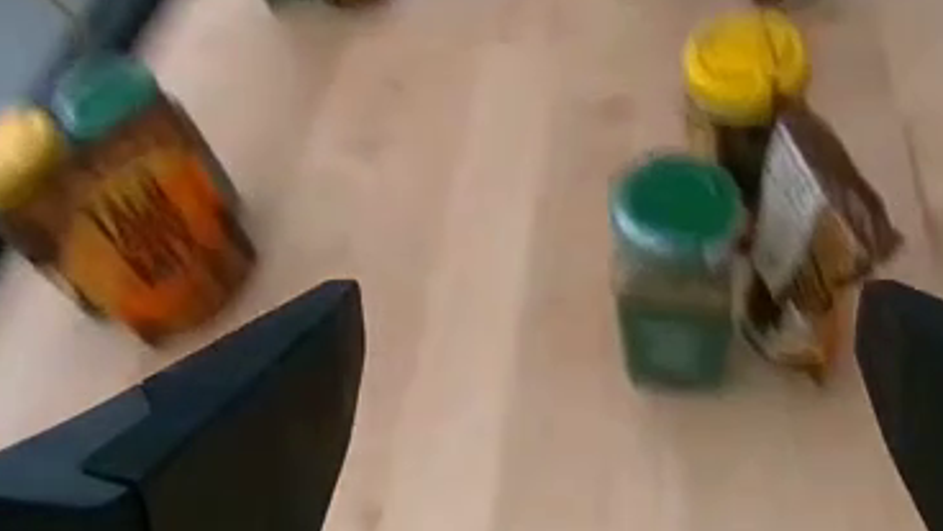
[request] To spot the separate green-lidded jar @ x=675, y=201 near the beginning of an edge-to-edge sweep of the photo, should the sweep begin at the left or right edge?
[reply] Right
[request] Should a centred tool travel towards or away from the right side of the frame to grab the yellow lid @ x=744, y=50?
[reply] Towards
[request] Treating the image as a 2D array with row 0 at the bottom, is the separate green-lidded jar in a lower-numbered row than the yellow lid?
[reply] Yes
